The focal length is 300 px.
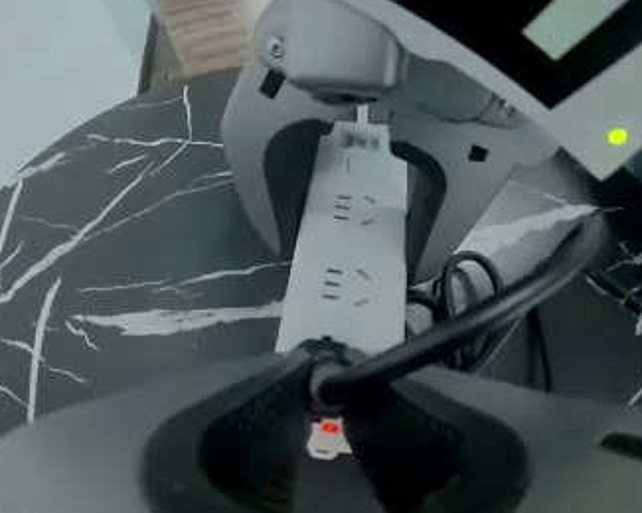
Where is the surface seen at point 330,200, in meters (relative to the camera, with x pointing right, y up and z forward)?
(0.005, 0.030, 0.155)

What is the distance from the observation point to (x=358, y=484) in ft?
0.441

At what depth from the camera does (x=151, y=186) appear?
19.3 cm

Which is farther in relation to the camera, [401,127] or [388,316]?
[388,316]

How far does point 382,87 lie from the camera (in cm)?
6.6

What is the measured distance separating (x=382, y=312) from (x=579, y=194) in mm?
206

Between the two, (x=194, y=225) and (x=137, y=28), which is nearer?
(x=194, y=225)

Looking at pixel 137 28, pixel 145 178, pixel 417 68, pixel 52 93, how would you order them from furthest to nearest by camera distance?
pixel 137 28
pixel 52 93
pixel 145 178
pixel 417 68

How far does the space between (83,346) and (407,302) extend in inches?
7.63

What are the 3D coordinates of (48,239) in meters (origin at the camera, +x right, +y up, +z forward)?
(-0.203, 0.006, 0.177)

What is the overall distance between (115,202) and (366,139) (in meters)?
0.182

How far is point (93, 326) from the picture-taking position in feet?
0.517

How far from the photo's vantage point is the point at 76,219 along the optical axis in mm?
183

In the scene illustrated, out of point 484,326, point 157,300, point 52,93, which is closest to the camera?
point 484,326

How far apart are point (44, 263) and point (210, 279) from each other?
0.134 meters

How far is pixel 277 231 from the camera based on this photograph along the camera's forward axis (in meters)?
0.148

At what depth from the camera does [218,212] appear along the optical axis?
0.608 feet

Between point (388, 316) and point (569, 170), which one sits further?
point (569, 170)

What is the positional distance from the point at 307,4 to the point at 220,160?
15.9cm

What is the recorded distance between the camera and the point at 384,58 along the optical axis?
0.060 metres

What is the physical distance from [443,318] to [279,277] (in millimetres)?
96

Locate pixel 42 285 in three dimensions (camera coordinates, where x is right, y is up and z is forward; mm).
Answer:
(-194, -27, 165)

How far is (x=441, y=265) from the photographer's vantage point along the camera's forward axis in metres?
0.144
